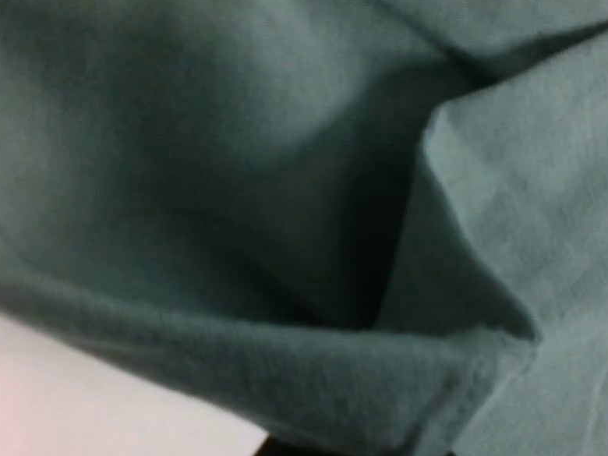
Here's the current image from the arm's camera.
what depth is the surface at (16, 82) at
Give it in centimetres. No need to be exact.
10 centimetres.
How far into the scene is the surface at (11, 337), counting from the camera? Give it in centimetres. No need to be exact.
11 centimetres.
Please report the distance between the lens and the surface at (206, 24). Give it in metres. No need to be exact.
0.10 metres.
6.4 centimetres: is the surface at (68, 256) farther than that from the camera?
Yes.
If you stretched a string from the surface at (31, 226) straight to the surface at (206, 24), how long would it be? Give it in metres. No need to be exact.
0.04 metres.
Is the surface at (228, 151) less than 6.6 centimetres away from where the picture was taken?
No.
